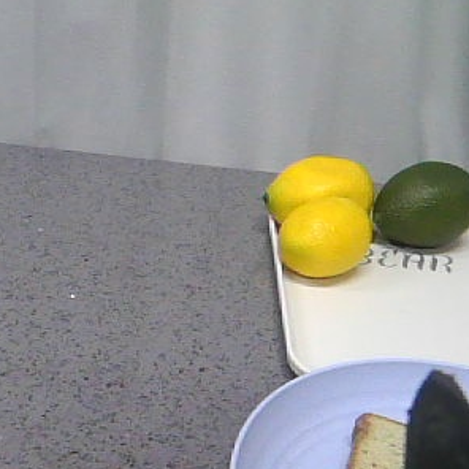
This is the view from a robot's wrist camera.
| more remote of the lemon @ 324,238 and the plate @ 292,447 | lemon |
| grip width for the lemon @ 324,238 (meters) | 0.066 |
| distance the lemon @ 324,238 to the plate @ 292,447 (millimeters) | 195 |
